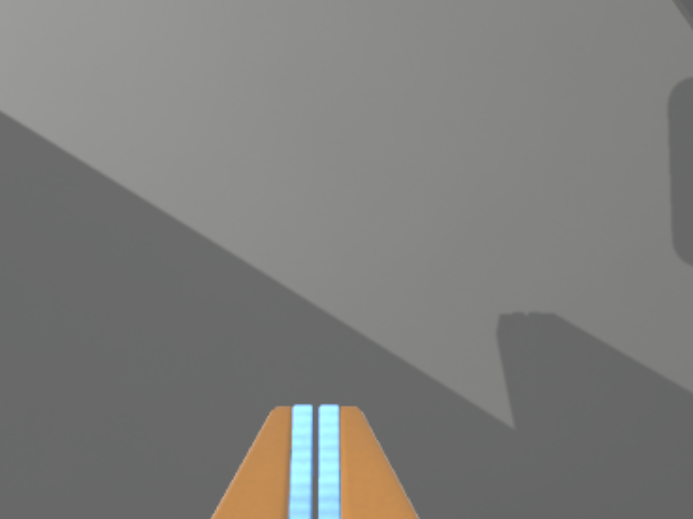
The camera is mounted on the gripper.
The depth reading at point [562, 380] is 22.9cm.
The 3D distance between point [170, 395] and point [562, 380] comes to 8.3cm.
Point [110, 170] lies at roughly 20.5cm from the camera.
